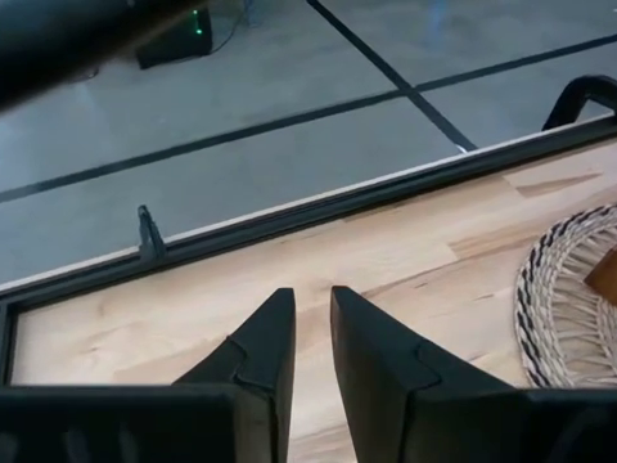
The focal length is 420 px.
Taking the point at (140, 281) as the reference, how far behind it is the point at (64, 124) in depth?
176.0 centimeters.
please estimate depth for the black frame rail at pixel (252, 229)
44.3 centimeters.
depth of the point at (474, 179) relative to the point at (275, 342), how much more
43.0 centimeters.
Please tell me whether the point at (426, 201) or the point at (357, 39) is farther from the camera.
The point at (357, 39).
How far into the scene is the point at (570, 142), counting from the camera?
53.0 centimeters.
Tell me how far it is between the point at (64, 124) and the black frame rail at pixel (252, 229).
222.6 centimeters.
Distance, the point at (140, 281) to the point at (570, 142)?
52.8 centimeters.
